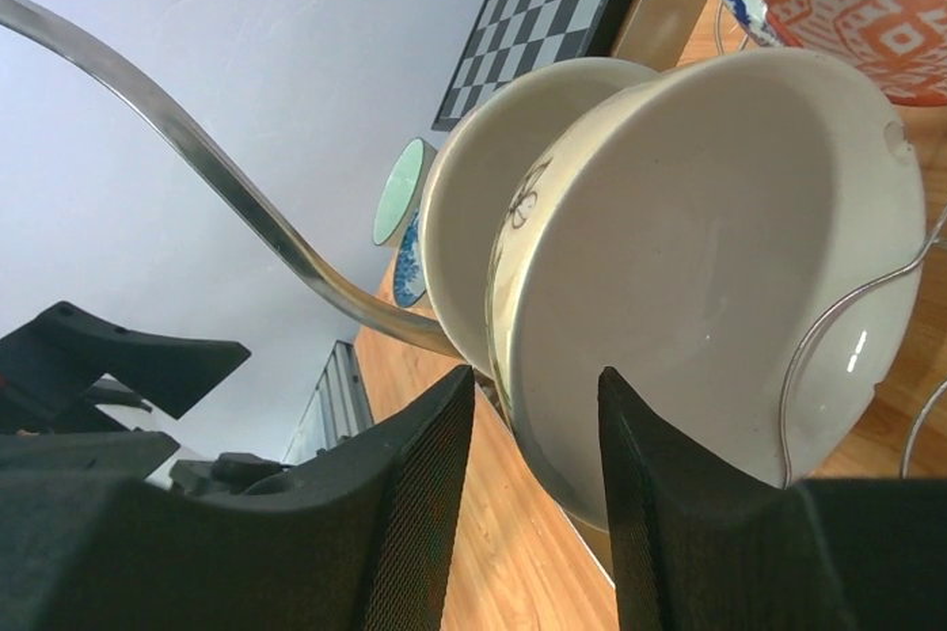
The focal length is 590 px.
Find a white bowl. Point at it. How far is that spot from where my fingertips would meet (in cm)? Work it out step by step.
Where the fingertips would meet: at (535, 378), depth ≈ 14.9 cm
White bowl: at (718, 202), depth ≈ 15.3 cm
Forward = object depth - fingertip depth = 15.3 - 14.9 = 0.4 cm
Right of the fingertips ≈ 4.8 cm
Down from the fingertips ≈ -4.6 cm
Straight-line distance = √(forward² + right² + down²) = √(0.4² + 4.8² + (-4.6)²) = 6.7 cm
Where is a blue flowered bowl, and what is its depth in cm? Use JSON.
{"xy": [406, 272], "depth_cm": 48.8}
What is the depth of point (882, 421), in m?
0.19
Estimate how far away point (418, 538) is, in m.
0.09
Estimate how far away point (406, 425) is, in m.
0.10
